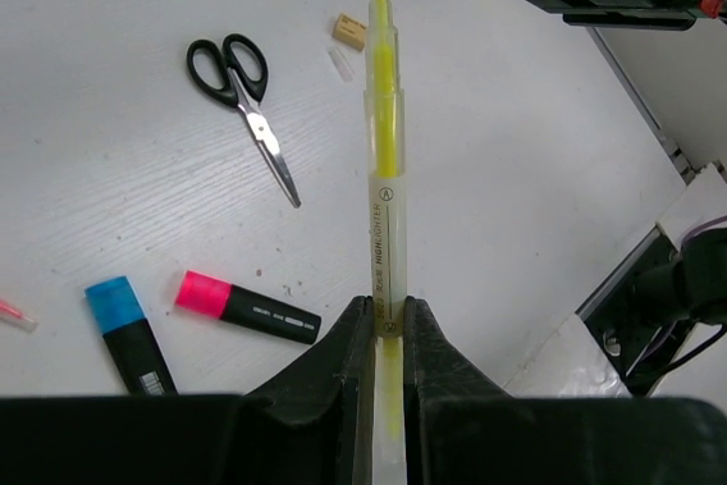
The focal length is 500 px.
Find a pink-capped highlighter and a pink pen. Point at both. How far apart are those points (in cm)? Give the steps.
Pink-capped highlighter: at (220, 300), depth ~ 35.3 cm
Pink pen: at (9, 312), depth ~ 30.6 cm
Gap across the image ~ 11.4 cm
Depth gap = 35.3 - 30.6 = 4.7 cm
Total distance = sqrt(gap across the image**2 + depth gap**2) = sqrt(11.4**2 + 4.7**2) = 12.3 cm
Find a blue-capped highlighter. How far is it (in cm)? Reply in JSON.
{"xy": [123, 325], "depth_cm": 32.2}
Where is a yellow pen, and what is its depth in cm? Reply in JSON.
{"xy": [385, 95], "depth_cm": 11.6}
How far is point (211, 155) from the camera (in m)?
0.395
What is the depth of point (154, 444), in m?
0.033
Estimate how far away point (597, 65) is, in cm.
67.7
